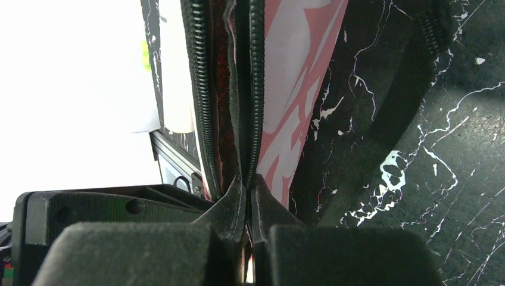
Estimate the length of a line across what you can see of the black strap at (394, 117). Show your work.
Actual span ~ 2.7 cm
Endpoints: (379, 110), (408, 124)
Span in the image = sqrt((408 - 379)**2 + (124 - 110)**2) = 32 px
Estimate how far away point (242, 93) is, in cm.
9.8
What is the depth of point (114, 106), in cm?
62.1
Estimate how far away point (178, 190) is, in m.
0.20
